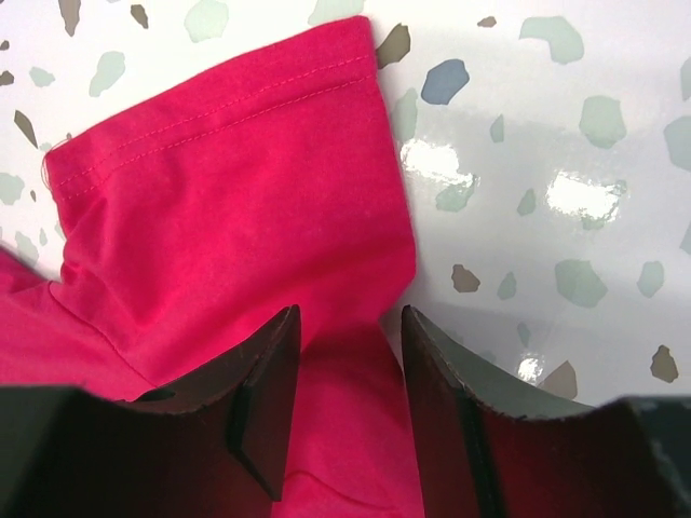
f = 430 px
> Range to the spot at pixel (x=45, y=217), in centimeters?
Roughly 20.1 cm.
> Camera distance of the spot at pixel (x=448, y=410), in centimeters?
Roughly 7.7 cm.
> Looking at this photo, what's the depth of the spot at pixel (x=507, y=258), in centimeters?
Roughly 14.2 cm.
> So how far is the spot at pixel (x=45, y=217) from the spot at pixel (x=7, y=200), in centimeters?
Roughly 2.6 cm.
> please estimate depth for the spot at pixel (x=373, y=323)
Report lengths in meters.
Roughly 0.157 m.
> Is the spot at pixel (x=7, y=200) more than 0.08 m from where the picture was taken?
Yes.
